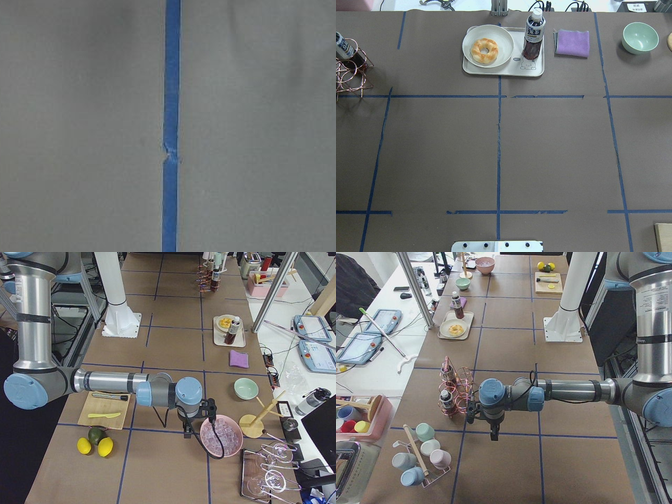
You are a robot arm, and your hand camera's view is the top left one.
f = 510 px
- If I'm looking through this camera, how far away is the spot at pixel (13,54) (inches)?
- 13.0 in
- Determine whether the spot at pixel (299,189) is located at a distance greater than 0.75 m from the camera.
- no
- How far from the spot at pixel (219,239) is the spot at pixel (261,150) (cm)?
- 6.8 cm
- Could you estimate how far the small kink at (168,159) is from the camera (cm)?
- 34.9 cm
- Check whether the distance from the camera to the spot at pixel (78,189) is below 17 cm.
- no
